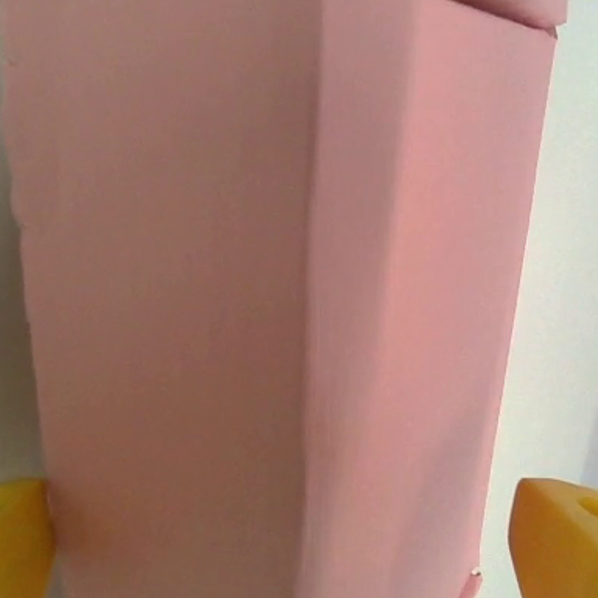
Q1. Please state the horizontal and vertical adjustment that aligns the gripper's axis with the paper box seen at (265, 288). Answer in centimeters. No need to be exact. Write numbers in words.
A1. left by zero centimetres, then up by five centimetres

